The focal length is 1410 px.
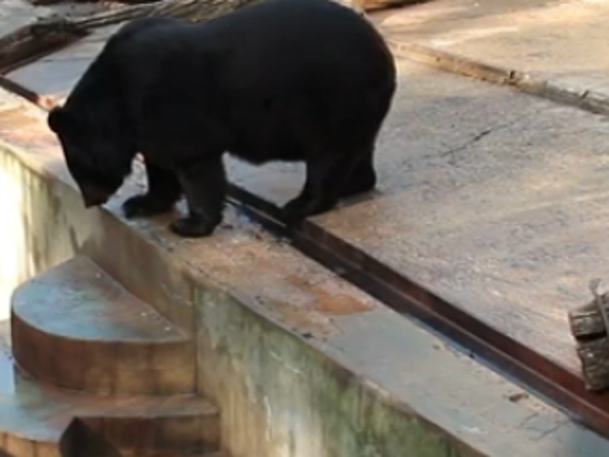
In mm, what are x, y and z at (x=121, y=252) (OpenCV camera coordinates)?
(-745, 100, 5717)

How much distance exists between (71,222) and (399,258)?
74.6 inches

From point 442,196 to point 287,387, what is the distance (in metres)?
1.57

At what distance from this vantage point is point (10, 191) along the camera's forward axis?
7.26m

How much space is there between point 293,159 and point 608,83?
2.77 meters

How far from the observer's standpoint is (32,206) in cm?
695

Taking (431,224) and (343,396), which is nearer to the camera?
(343,396)

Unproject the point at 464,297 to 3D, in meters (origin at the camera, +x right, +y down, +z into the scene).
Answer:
(0.52, 0.23, 4.72)

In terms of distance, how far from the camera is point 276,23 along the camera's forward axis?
5.17 m

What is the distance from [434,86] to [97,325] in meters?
3.24

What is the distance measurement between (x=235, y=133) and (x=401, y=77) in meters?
3.23

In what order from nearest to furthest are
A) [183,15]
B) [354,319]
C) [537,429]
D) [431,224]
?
[537,429]
[354,319]
[431,224]
[183,15]

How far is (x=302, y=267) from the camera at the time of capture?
5.05m

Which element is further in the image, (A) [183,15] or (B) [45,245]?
(A) [183,15]

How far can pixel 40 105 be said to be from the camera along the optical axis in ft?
27.2

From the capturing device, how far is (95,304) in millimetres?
5571

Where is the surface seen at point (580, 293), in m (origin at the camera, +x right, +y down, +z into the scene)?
(0.90, 0.21, 4.73)

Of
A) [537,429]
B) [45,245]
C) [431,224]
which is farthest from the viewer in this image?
[45,245]

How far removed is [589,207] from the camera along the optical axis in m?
5.62

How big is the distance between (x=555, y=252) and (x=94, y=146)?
1744 millimetres

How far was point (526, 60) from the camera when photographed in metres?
8.29

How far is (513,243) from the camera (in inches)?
207
